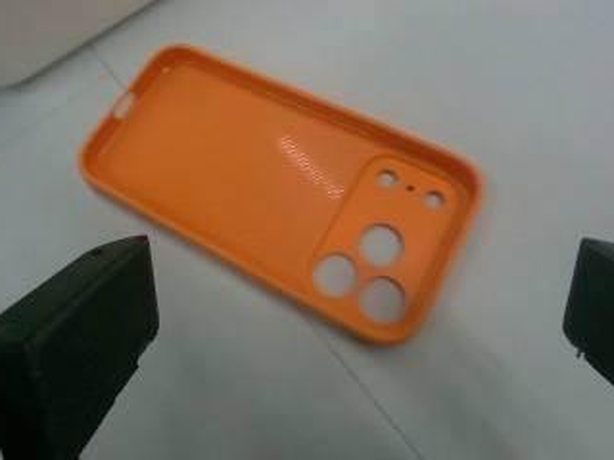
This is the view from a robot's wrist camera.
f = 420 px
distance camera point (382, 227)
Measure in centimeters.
16.1 centimeters.

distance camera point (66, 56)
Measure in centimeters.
20.4 centimeters.

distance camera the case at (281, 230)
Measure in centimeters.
16.4 centimeters.

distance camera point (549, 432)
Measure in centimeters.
13.4 centimeters.

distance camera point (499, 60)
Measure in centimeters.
17.9 centimeters.

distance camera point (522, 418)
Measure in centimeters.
13.6 centimeters.

